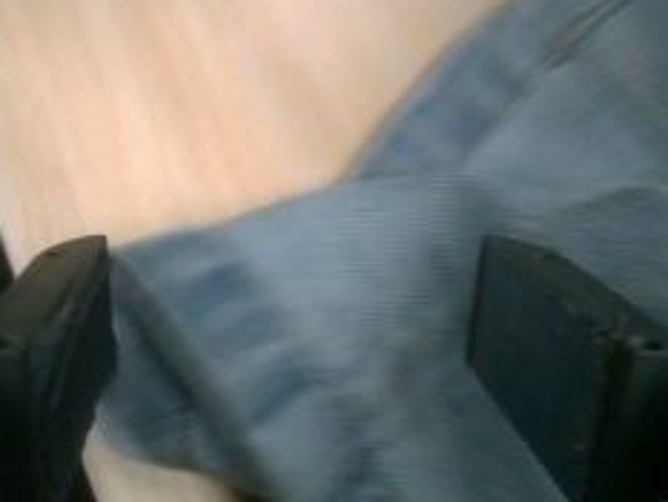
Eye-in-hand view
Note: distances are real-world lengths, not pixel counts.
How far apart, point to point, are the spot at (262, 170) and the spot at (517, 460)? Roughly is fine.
Approximately 8 cm.

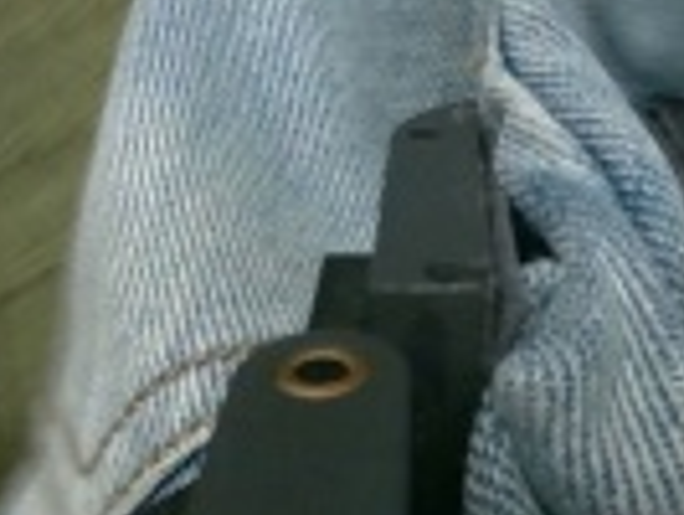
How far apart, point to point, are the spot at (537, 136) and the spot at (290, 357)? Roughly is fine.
Approximately 3 cm.

